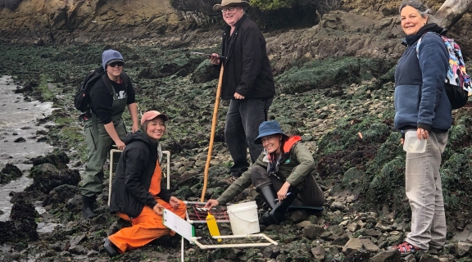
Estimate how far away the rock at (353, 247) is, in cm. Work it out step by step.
Endpoints: (342, 247), (362, 247)
Real span ≈ 17.7 cm
Span in pixels = 362 - 342 = 20 px
Focal length ≈ 640 px
Distance = focal length · real span / span in pixels = 640 · 17.7 / 20 = 566.4 cm
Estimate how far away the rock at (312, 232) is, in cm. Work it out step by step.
Endpoints: (302, 230), (324, 230)
Real span ≈ 20.5 cm
Span in pixels = 324 - 302 = 22 px
Distance = focal length · real span / span in pixels = 640 · 20.5 / 22 = 596.4 cm
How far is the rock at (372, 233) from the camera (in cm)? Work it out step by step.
Endpoints: (362, 231), (381, 234)
Real span ≈ 17.6 cm
Span in pixels = √((381 - 362)² + (234 - 231)²) = 19 px
Distance = focal length · real span / span in pixels = 640 · 17.6 / 19 = 592.8 cm
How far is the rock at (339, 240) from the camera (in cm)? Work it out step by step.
Endpoints: (331, 244), (349, 238)
Real span ≈ 17.0 cm
Span in pixels = √((349 - 331)² + (244 - 238)²) = 19 px
Distance = focal length · real span / span in pixels = 640 · 17.0 / 19 = 572.6 cm
